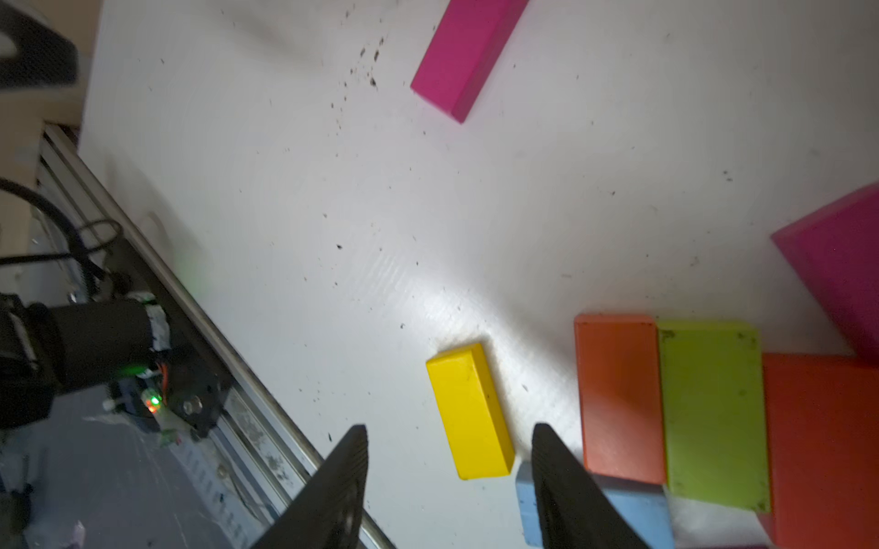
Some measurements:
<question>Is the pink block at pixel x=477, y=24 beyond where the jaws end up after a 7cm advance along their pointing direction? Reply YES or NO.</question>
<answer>YES.</answer>
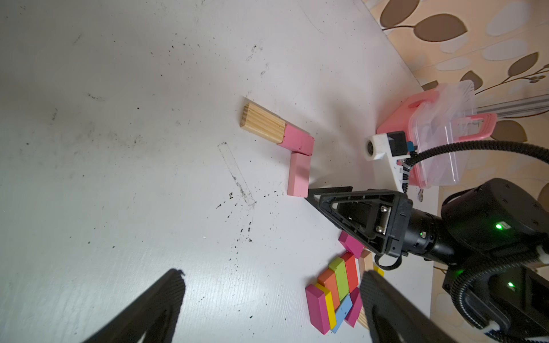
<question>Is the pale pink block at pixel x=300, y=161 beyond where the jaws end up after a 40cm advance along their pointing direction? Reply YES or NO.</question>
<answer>NO.</answer>
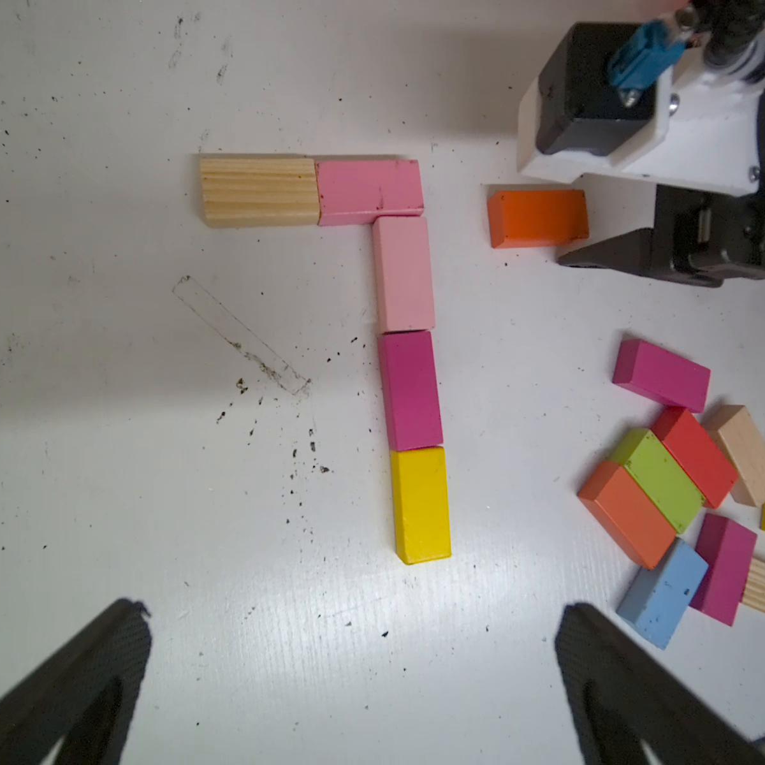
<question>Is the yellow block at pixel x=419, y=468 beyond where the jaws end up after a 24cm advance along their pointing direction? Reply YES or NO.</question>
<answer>NO.</answer>
